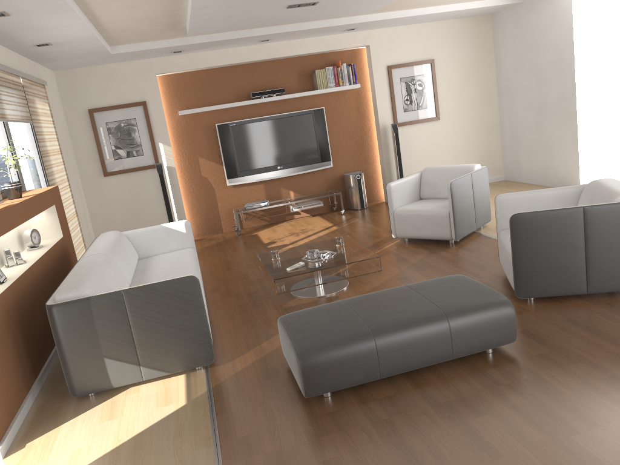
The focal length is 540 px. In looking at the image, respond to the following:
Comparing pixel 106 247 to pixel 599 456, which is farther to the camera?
pixel 106 247

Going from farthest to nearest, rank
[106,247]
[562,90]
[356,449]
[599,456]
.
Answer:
[562,90] → [106,247] → [356,449] → [599,456]

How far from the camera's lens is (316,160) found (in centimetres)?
794

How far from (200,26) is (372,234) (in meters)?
2.96

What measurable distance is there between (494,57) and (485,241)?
158 inches

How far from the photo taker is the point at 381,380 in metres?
3.04

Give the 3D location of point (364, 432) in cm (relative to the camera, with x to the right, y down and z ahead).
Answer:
(26, 96, 258)

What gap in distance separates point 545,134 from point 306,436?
20.4 feet

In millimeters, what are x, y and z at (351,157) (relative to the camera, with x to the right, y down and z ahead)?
(630, -1146, 8162)

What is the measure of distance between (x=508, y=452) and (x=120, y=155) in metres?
6.22

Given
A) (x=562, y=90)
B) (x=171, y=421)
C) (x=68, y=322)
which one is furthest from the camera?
(x=562, y=90)

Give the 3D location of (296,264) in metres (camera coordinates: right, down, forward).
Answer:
(-0.11, 0.26, 4.44)

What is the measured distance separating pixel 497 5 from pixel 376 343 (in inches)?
238

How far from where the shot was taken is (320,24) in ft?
21.9

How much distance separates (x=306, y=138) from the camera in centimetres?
785

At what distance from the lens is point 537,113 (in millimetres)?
7458

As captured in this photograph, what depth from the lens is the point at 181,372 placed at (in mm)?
3532

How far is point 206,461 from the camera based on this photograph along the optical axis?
255cm

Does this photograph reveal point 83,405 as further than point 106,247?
No

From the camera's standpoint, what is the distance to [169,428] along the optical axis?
9.48 ft

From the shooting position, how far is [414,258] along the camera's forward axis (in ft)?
17.0

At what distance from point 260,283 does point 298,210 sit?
2666 millimetres

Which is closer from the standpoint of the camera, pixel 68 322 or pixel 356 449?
pixel 356 449
